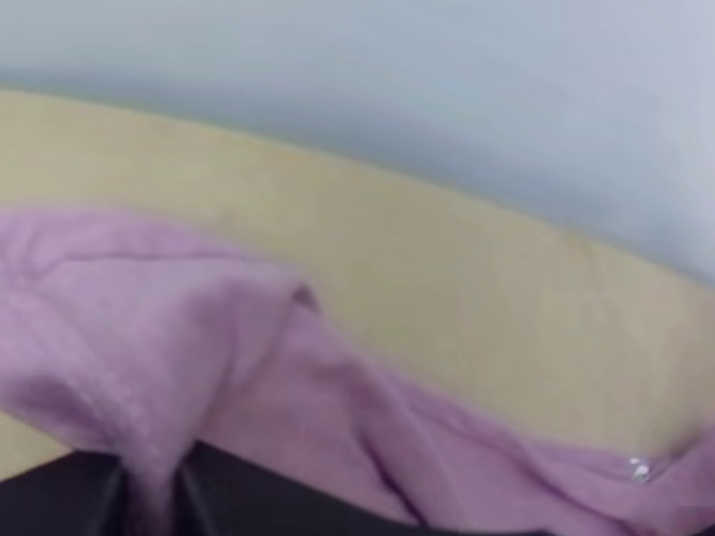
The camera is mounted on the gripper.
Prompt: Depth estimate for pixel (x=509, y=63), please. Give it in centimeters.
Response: It's roughly 36.4 centimeters from the lens.

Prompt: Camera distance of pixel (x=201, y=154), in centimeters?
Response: 33.4 centimeters or so.

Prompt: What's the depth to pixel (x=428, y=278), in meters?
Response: I'd estimate 0.365 meters.

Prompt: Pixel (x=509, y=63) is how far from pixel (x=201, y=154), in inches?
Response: Somewhere around 8.3 inches.

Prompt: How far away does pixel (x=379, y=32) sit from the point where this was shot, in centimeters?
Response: 33.2 centimeters, roughly.

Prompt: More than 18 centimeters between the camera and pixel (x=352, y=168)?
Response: yes

